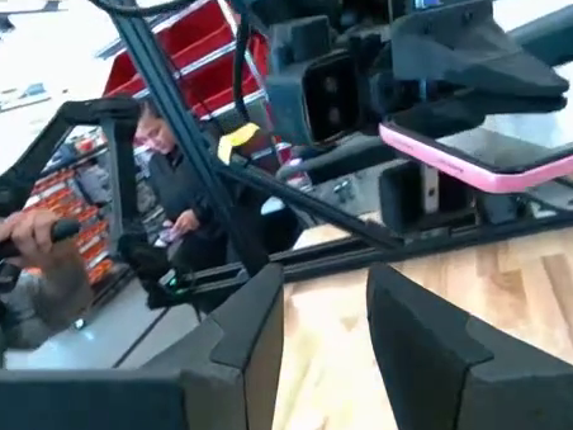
[request] Pixel (x=228, y=169) — depth? [cm]
[reply] 59.1
[request] I want the one farther from the camera, pixel (x=169, y=105) or pixel (x=510, y=127).
[reply] pixel (x=169, y=105)
[request] Pixel (x=465, y=322) is how far from the camera? [cm]
[reply] 7.2
[request] hey which is further back, pixel (x=275, y=313) or pixel (x=140, y=260)
[reply] pixel (x=140, y=260)
[request] Does the gap between the lens and pixel (x=572, y=215) exceed 100 centimetres?
[reply] No.
[request] How far apart, point to point, are pixel (x=275, y=313) and pixel (x=140, y=260)? [cm]
[reply] 71.2
[request] How far is pixel (x=465, y=322) located from pixel (x=169, y=105)? [cm]
[reply] 55.9
